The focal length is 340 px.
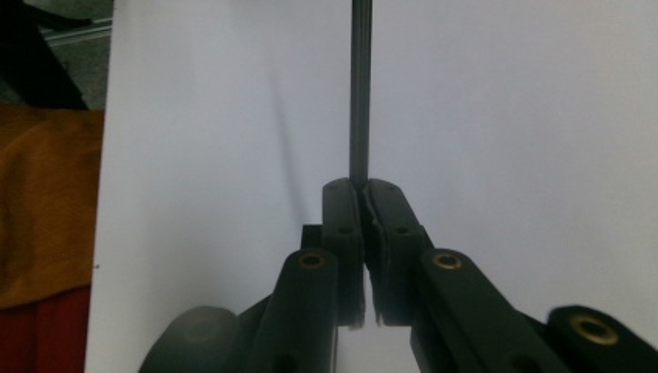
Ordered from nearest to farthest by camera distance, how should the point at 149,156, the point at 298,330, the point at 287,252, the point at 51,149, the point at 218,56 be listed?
the point at 298,330, the point at 287,252, the point at 149,156, the point at 218,56, the point at 51,149

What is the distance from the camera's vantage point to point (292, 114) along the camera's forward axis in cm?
22.7

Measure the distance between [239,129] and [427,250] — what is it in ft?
0.582

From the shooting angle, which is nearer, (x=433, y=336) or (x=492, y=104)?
(x=433, y=336)

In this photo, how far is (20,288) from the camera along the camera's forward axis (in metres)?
0.224

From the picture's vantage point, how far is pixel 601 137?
215 mm

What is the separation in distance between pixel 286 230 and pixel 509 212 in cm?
13.1

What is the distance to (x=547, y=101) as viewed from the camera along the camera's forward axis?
0.227 m

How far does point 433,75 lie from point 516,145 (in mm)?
73

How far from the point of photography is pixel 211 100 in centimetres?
23.2

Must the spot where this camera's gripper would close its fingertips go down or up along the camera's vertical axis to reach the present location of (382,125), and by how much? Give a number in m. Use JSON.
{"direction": "up", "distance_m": 0.049}

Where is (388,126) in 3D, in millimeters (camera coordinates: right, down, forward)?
(40, -39, 221)

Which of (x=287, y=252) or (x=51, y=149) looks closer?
(x=287, y=252)

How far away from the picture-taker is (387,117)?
0.735 feet

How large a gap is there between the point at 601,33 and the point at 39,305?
0.442 meters

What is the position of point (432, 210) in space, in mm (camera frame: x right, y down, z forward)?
(62, 14, 198)

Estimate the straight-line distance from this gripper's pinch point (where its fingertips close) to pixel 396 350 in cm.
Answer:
9.8

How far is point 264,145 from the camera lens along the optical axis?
217mm

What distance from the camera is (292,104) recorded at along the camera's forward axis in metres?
0.230

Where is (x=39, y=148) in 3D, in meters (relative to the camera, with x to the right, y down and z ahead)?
(-0.248, -0.033, 0.287)

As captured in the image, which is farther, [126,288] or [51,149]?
[51,149]

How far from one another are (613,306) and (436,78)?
16.8 centimetres

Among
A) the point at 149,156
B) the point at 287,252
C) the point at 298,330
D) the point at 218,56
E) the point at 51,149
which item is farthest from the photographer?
the point at 51,149

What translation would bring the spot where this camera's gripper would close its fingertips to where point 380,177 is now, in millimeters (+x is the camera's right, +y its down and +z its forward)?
(24, -14, 95)

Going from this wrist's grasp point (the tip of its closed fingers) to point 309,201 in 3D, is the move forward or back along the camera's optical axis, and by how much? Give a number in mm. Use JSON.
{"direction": "forward", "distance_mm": 90}

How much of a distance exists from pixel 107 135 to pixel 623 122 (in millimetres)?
340

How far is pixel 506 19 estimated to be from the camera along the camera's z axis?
0.841 feet
